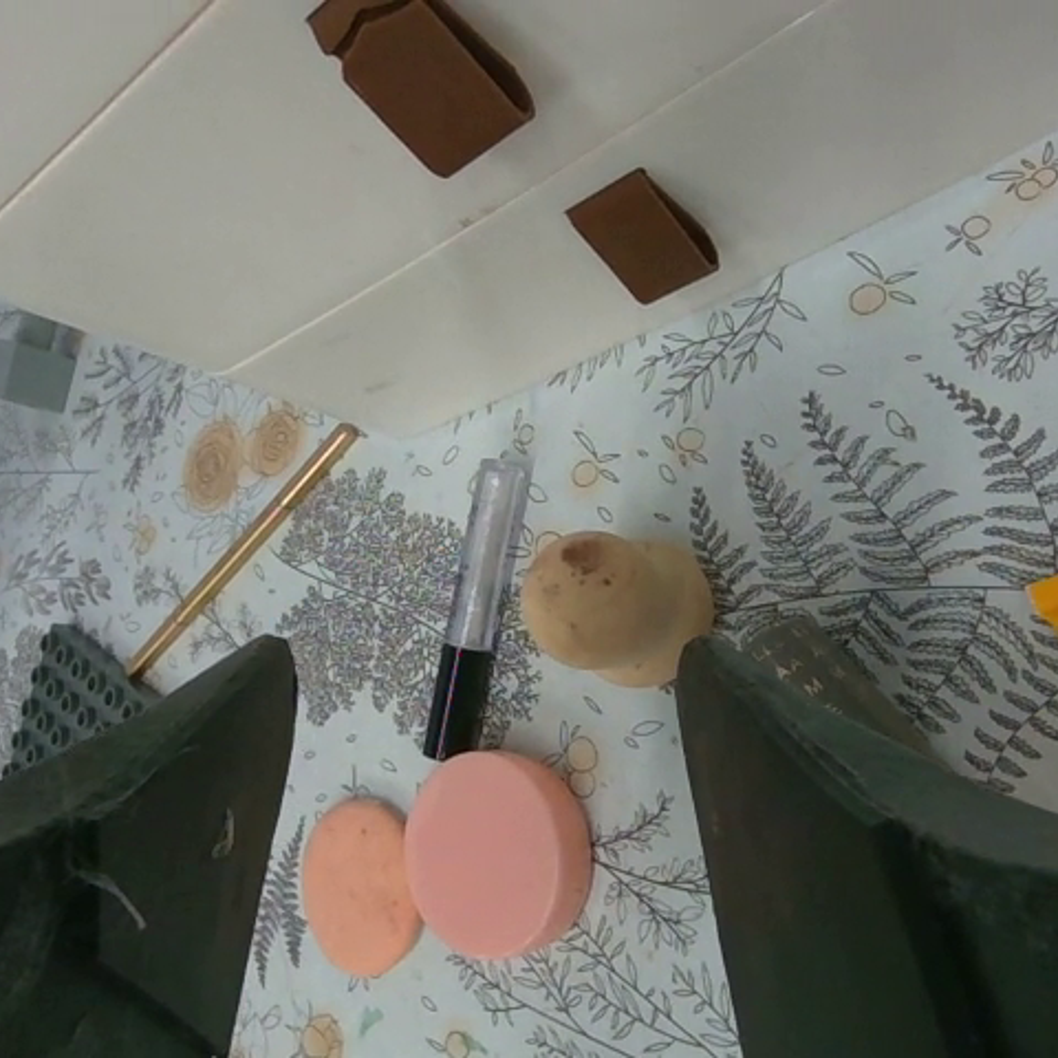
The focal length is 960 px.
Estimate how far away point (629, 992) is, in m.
0.242
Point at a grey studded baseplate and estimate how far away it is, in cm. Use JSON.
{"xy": [80, 695], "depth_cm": 41.5}
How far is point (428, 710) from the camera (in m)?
0.288
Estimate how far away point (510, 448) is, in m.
0.297
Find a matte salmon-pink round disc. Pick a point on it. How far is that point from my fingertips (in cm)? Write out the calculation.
Where the fingertips would meet: at (484, 657), depth ≈ 14.9 cm
Matte salmon-pink round disc: at (497, 838), depth ≈ 25.7 cm
Ahead = object depth - fingertip depth = 25.7 - 14.9 = 10.8 cm
Right of the fingertips ≈ 0.3 cm
Down from the fingertips ≈ 6.2 cm
Total distance = √(ahead² + right² + down²) = √(10.8² + 0.3² + 6.2²) = 12.5 cm
